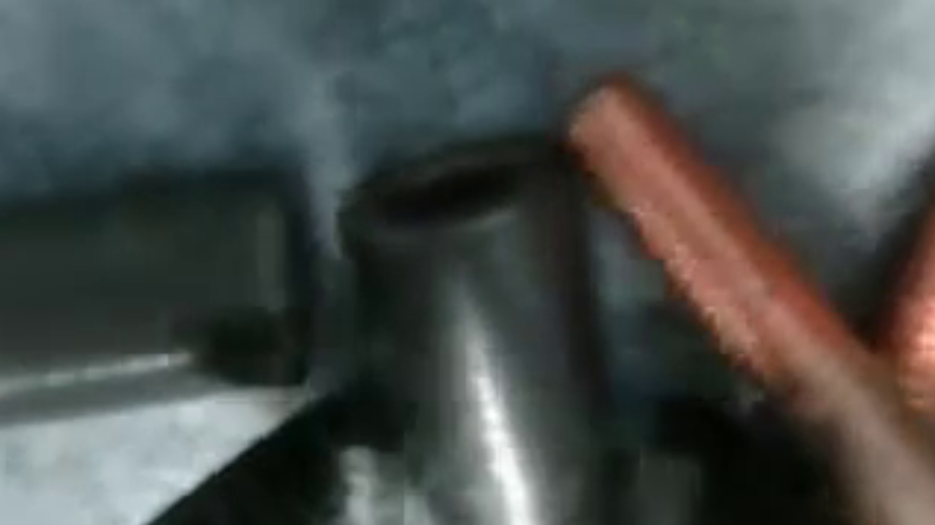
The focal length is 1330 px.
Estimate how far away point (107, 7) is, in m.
0.101
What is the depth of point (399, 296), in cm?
10.0
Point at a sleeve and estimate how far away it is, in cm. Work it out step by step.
Location: (476, 343)
Edge pixels: (393, 384), (603, 357)
Span in pixels = √((603 − 393)² + (384 − 357)²) = 212 px
Physical span ≈ 1.6 cm
Depth = focal length × physical span / span in pixels = 1330 × 1.6 / 212 = 10.0 cm
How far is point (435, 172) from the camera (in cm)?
10.4
